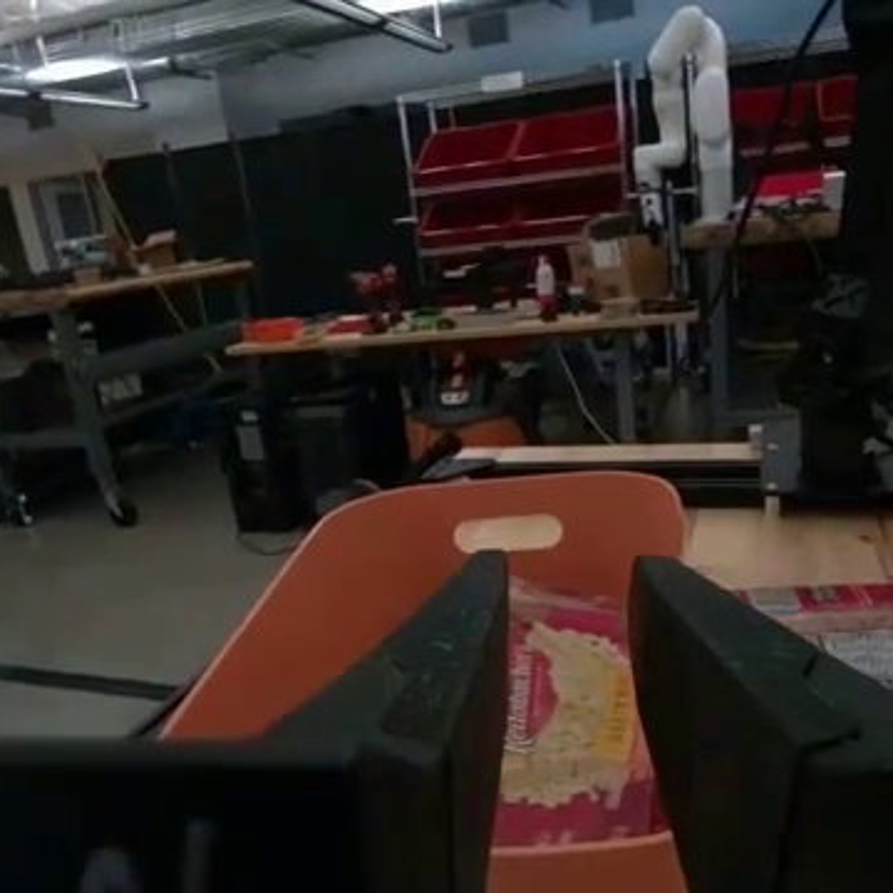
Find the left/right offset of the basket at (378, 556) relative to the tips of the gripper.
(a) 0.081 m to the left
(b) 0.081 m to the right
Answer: (a) 0.081 m to the left
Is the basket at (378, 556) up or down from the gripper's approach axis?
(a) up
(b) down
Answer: (b) down
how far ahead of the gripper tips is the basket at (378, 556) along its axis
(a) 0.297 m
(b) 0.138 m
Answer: (a) 0.297 m
